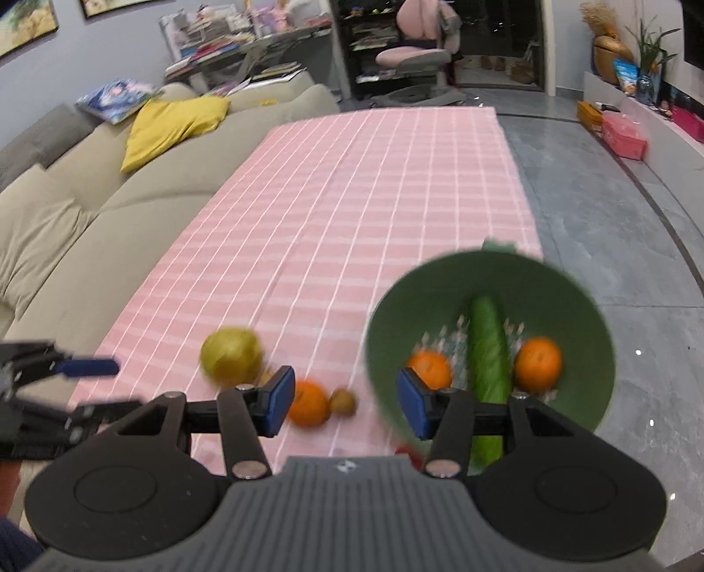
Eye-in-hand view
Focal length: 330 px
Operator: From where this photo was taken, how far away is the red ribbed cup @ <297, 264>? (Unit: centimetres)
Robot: red ribbed cup not visible
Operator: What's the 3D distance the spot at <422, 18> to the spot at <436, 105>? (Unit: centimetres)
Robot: 63.2
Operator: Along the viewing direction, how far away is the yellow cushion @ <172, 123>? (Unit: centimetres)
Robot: 106.6
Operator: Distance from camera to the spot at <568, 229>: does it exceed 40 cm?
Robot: yes
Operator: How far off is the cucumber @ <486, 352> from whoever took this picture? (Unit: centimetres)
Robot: 25.6
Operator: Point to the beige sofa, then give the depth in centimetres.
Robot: <88, 198>, 90.6 cm
